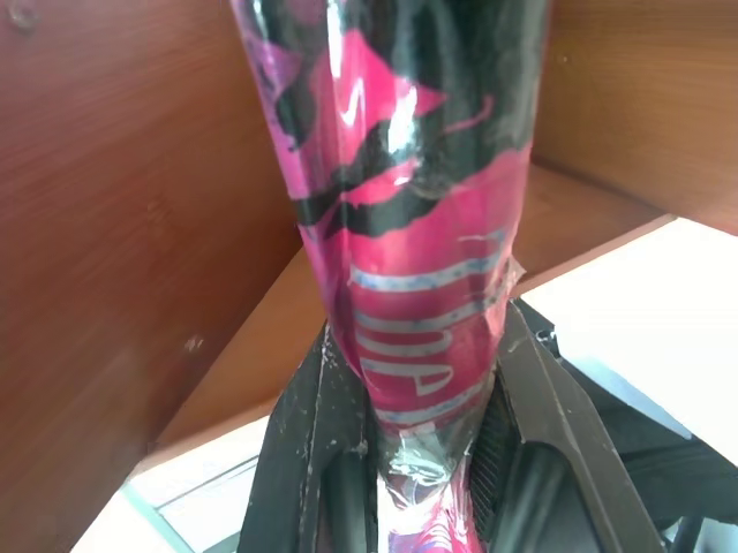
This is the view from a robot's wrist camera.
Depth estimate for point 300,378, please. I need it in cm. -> Roughly 6.8 centimeters
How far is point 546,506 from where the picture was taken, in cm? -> Roughly 6.1 centimeters
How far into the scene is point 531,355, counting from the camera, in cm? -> Roughly 6.9 centimeters
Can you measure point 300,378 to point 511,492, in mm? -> Roughly 34 millimeters
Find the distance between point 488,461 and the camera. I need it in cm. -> Roughly 6.7 centimeters
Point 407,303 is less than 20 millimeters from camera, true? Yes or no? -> No
